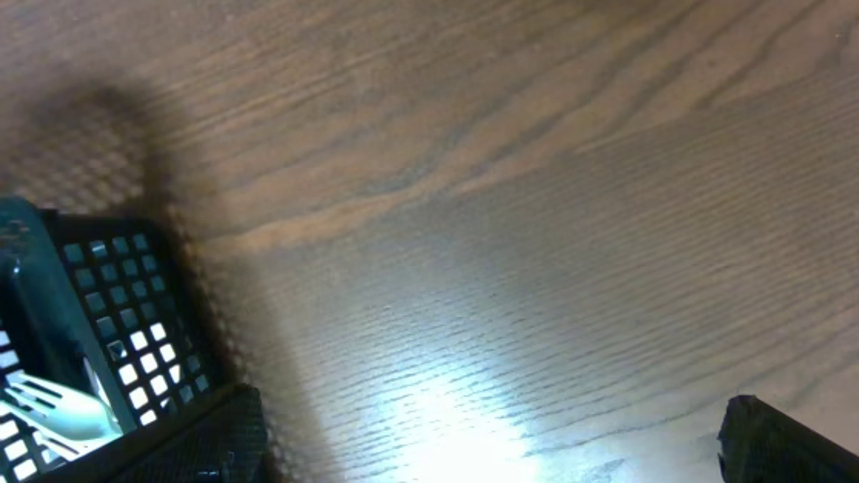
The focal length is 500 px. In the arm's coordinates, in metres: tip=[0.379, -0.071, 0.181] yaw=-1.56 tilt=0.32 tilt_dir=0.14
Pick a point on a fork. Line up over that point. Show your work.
Fork: at (66, 414)
Spot straight below the gripper: (504, 270)
Error right in the image: about -0.250 m
Error up in the image: about -0.083 m
Image right, in the arm's axes = (cos(yaw), sin(yaw)) = (cos(-1.56), sin(-1.56)) = (0.011, -1.000)
Image up, in the arm's axes = (-sin(yaw), cos(yaw)) = (1.000, 0.011)
Move = error right * image right + error up * image up = -0.250 * (0.011, -1.000) + (-0.083) * (1.000, 0.011) = (-0.086, 0.249) m
New position = tip + move = (0.379, -0.071) + (-0.086, 0.249) = (0.293, 0.178) m
Length of the move = sqrt((-0.086)^2 + 0.249^2) = 0.263 m
Already lined up (within 0.02 m)? 0.263 >= 0.02, so no
